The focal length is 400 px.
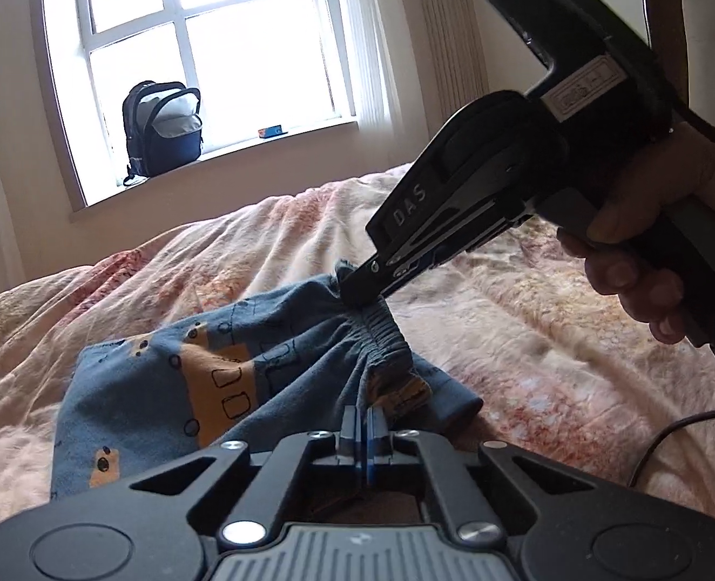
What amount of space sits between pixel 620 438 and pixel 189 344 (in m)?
0.234

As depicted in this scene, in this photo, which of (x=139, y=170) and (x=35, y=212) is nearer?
(x=35, y=212)

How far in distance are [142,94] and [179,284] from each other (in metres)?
1.573

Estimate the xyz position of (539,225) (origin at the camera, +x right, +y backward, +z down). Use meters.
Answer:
(0.188, -0.382, -0.069)

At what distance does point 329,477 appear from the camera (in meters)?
0.090

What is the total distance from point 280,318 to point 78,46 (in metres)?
2.445

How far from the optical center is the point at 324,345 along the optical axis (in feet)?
0.658

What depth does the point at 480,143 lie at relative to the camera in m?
0.124

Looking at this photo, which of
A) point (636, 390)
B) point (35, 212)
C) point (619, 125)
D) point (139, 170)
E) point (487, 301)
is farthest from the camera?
point (139, 170)

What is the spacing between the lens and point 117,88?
1788 millimetres

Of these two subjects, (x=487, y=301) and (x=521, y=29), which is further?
(x=487, y=301)

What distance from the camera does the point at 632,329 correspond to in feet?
0.683

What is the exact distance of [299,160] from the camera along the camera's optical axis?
1.657 m

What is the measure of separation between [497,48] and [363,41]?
0.583 metres

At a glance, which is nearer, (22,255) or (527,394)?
(527,394)

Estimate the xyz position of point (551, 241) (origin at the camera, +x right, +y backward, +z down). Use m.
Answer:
(0.188, -0.355, -0.051)

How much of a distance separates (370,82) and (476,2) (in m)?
0.650

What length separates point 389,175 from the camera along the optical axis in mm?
565

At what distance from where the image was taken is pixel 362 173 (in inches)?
68.84

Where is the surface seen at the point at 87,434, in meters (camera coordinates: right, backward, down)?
(-0.148, -0.171, 0.076)

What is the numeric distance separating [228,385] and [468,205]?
144 millimetres

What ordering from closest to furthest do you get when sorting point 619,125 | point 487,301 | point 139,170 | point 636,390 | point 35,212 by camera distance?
1. point 619,125
2. point 636,390
3. point 487,301
4. point 35,212
5. point 139,170

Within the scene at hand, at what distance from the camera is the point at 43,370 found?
0.934 feet
